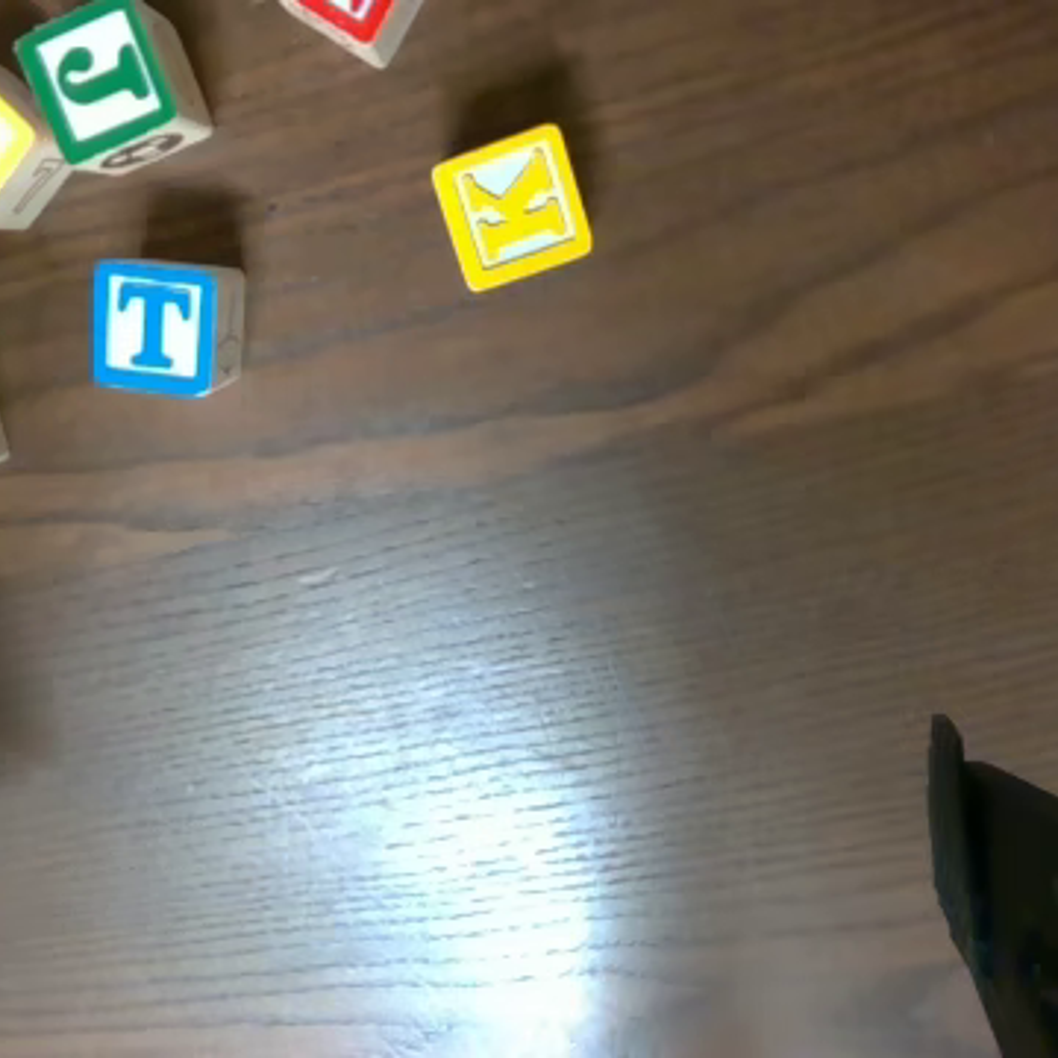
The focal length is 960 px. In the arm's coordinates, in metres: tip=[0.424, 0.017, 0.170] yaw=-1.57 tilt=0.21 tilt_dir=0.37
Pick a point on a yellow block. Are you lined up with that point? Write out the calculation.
Yellow block: at (504, 186)
Where the gripper would land: (473, 502)
Error right in the picture ≈ 0.007 m
Error up in the picture ≈ 0.082 m
Picture right, in the arm's axes = (cos(yaw), sin(yaw)) = (cos(-1.57), sin(-1.57)) = (0.001, -1.000)
Picture up, in the arm's axes = (-sin(yaw), cos(yaw)) = (1.000, 0.001)
Move = error right * picture right + error up * picture up = 0.007 * (0.001, -1.000) + 0.082 * (1.000, 0.001) = (0.082, -0.007) m
New position = tip + move = (0.424, 0.017) + (0.082, -0.007) = (0.506, 0.010) m
Distance to move = sqrt(0.082^2 + (-0.007)^2) = 0.082 m
Lined up (within 0.02 m)? 0.082 >= 0.02, so no
